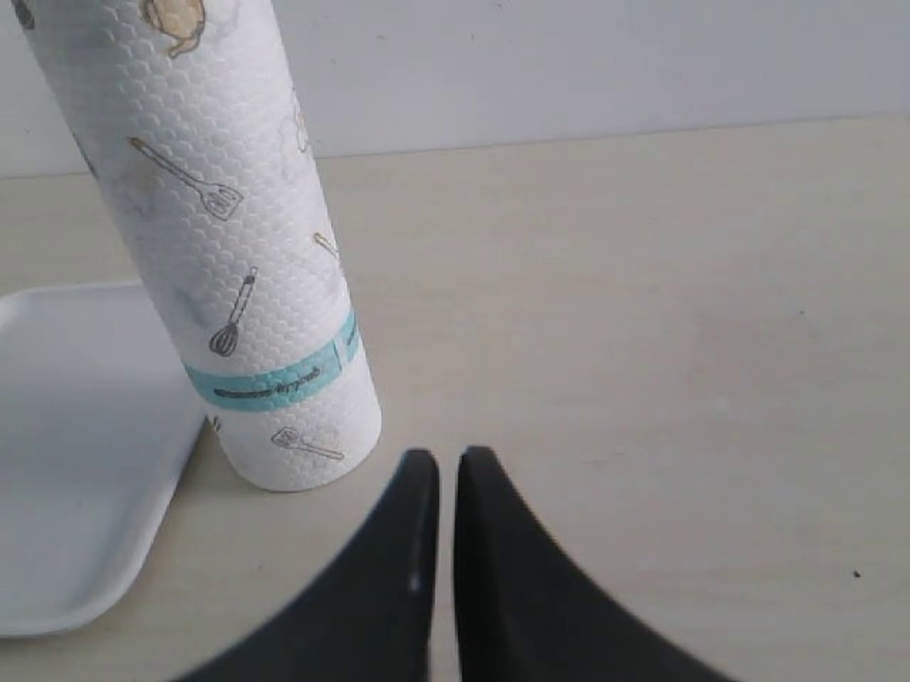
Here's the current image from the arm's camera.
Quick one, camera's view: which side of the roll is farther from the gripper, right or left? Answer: Left
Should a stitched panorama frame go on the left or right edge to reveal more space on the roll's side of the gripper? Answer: Left
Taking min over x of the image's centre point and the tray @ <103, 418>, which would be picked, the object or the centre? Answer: The object
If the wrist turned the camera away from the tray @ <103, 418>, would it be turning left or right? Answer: Right
